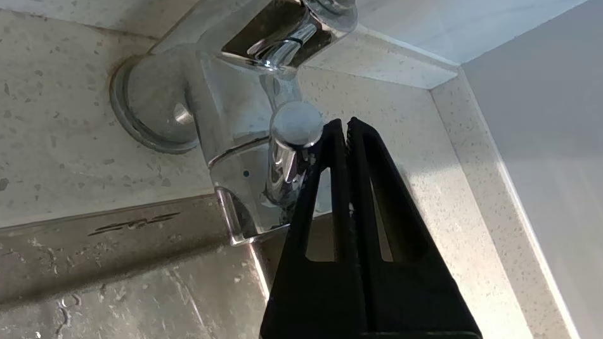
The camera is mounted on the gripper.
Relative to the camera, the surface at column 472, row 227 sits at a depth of 48.2 cm.
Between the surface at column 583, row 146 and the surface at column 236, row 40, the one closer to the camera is the surface at column 236, row 40.
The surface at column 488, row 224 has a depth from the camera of 50.3 cm.
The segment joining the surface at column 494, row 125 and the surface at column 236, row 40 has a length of 42.8 cm.
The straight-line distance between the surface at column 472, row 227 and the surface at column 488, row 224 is 3.6 cm.
